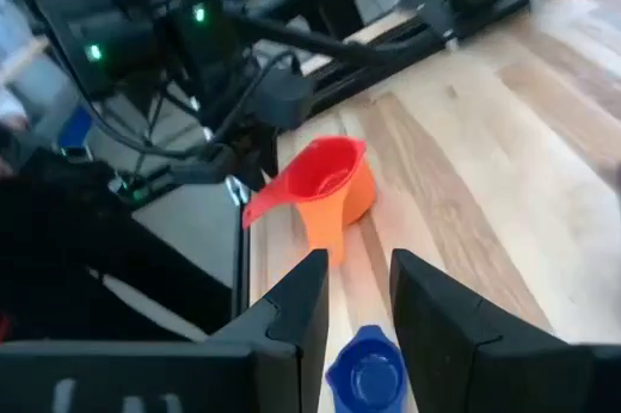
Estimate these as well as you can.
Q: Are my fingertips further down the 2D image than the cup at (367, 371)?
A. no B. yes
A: A. no
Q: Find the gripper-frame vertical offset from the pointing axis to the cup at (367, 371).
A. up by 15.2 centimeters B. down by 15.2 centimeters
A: B. down by 15.2 centimeters
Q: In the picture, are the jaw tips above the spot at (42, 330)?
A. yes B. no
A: A. yes
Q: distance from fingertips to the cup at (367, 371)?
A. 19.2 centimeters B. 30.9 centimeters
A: A. 19.2 centimeters
